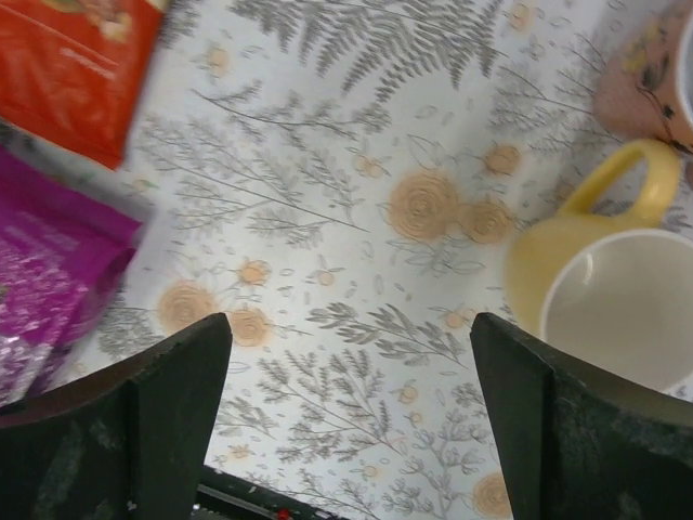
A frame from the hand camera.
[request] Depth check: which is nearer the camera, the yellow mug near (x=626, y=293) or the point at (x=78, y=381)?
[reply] The point at (x=78, y=381)
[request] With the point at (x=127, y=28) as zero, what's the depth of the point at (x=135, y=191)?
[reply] Around 1.6 inches
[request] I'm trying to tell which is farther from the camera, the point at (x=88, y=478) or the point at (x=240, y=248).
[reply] The point at (x=240, y=248)
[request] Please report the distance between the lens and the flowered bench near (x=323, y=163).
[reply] Around 11.5 inches
